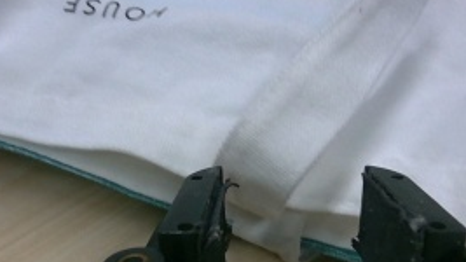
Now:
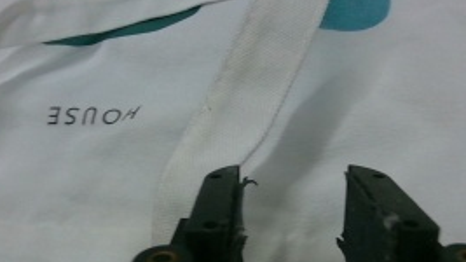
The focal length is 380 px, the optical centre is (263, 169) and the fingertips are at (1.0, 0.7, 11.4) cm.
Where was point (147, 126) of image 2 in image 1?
[172, 26]
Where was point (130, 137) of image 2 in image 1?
[152, 33]
